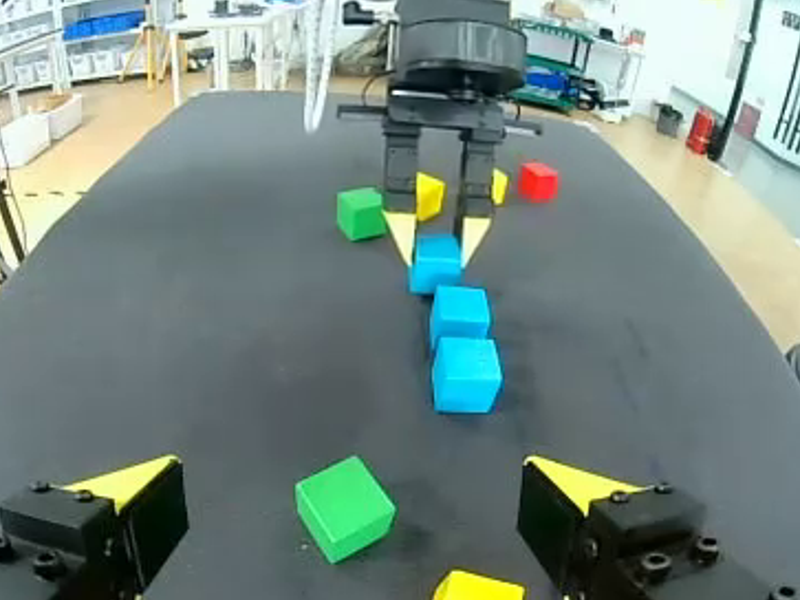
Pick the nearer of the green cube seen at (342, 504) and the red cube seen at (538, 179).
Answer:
That would be the green cube.
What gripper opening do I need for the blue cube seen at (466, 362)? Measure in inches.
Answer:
1.4 in wide.
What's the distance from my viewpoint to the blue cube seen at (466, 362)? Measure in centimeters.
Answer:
23.6 cm.
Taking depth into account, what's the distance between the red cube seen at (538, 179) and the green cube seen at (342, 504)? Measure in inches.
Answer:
~15.2 in
